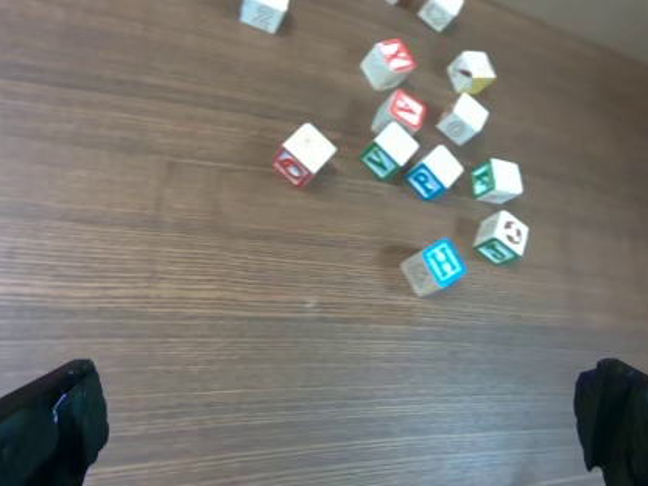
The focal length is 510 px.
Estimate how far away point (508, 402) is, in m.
0.39
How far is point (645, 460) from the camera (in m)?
0.08
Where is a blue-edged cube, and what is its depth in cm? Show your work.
Location: (435, 267)
Opposite edges: (408, 281), (459, 255)
Apparent size = √((459 − 408)² + (281 − 255)²) = 57 px
Real size ≈ 4.3 cm
Depth = focal length × real size ÷ apparent size = 510 × 4.3 ÷ 57 = 38.5 cm
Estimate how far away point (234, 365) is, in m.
0.31
